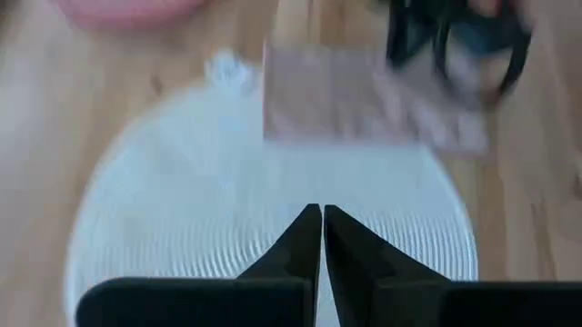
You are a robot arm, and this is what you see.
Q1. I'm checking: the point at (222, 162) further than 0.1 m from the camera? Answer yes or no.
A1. Yes

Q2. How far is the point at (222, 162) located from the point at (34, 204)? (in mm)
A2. 172 mm

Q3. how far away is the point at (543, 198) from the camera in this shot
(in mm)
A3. 300 mm, roughly.

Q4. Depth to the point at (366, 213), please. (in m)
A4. Roughly 0.280 m.

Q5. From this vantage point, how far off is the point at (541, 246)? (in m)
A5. Close to 0.285 m.

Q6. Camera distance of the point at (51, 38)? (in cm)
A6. Approximately 31.7 cm.

